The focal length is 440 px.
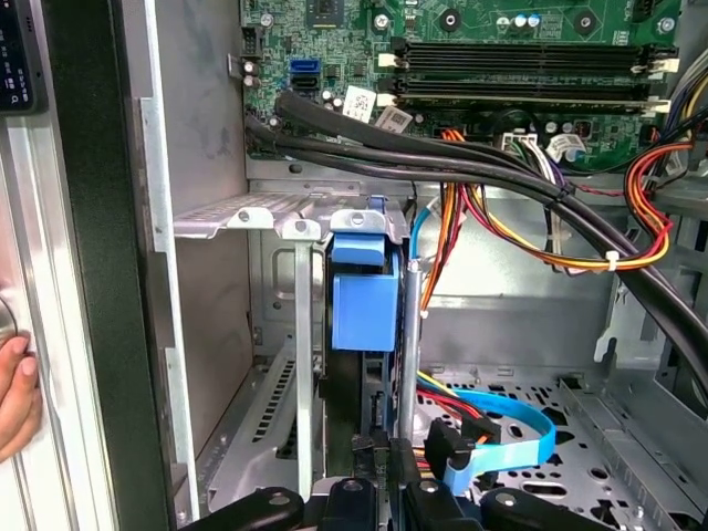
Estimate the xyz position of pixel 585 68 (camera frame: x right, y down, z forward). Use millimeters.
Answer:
(129, -113, 241)

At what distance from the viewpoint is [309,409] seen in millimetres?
160

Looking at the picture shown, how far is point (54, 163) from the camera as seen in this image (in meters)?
0.296

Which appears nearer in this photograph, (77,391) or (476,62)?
(476,62)

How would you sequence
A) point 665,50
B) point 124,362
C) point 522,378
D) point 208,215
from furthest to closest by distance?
point 522,378
point 665,50
point 208,215
point 124,362

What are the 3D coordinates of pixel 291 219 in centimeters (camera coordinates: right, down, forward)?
(-2.0, -1.6, 13.9)

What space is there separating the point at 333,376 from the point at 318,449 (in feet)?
0.112

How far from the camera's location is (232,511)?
0.308 ft

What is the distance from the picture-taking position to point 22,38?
264 mm

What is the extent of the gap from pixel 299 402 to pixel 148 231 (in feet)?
0.256

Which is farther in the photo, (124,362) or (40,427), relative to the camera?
(40,427)

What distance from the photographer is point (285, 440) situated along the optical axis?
0.214 m

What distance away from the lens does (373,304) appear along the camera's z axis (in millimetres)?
144

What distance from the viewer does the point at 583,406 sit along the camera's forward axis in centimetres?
26.7

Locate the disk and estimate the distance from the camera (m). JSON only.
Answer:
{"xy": [364, 300], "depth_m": 0.144}

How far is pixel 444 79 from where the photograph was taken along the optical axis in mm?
247

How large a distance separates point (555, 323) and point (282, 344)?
194mm

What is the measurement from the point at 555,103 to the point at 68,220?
1.059ft
